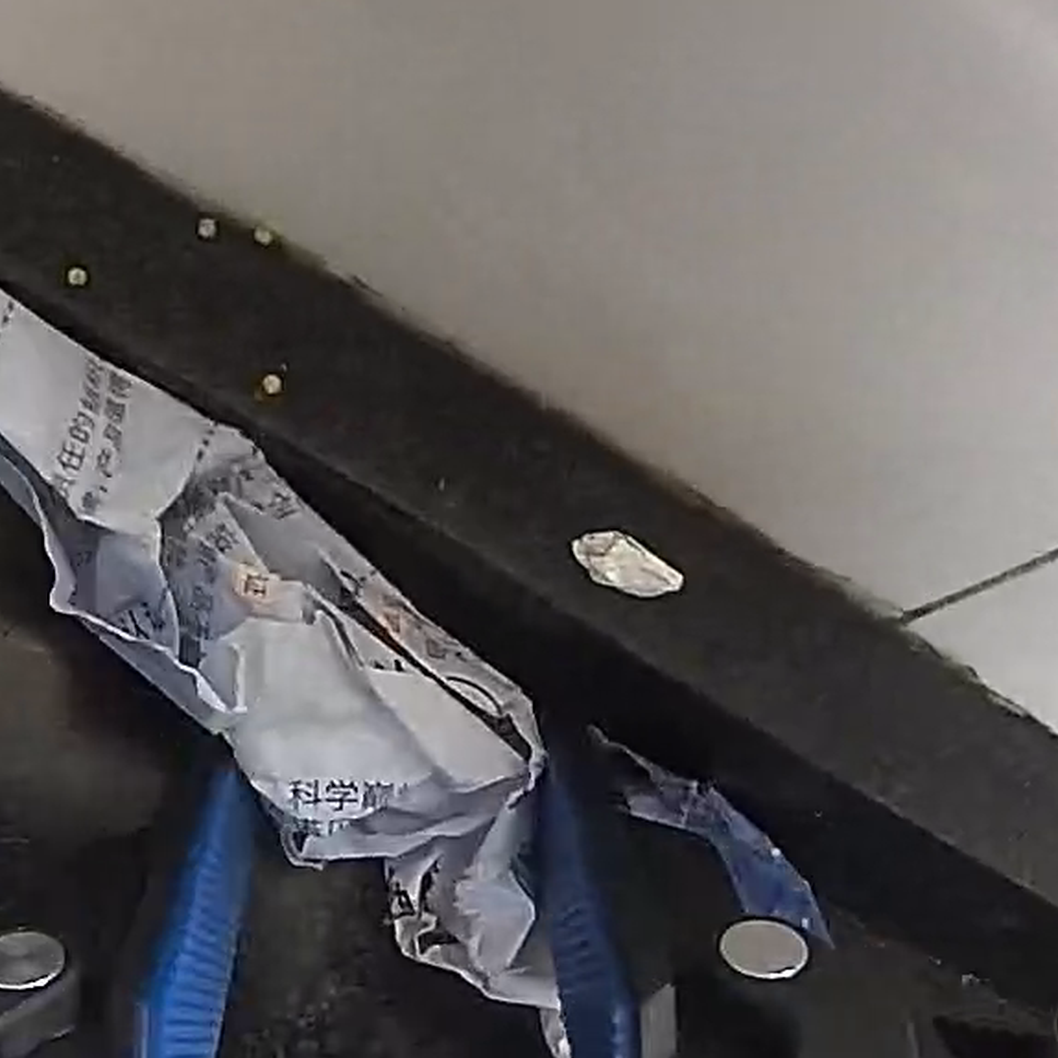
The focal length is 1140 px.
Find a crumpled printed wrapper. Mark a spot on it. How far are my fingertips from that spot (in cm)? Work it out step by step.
Where the fingertips would meet: at (374, 764), depth ≈ 13.1 cm
Crumpled printed wrapper: at (227, 559), depth ≈ 11.8 cm
Forward = object depth - fingertip depth = 11.8 - 13.1 = -1.3 cm
Right of the fingertips ≈ -1.5 cm
Down from the fingertips ≈ -2.5 cm
Distance = sqrt(forward^2 + right^2 + down^2) = sqrt((-1.3)^2 + (-1.5)^2 + (-2.5)^2) = 3.2 cm
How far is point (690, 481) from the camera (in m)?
0.135
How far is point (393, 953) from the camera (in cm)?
12.6
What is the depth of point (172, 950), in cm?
8.0
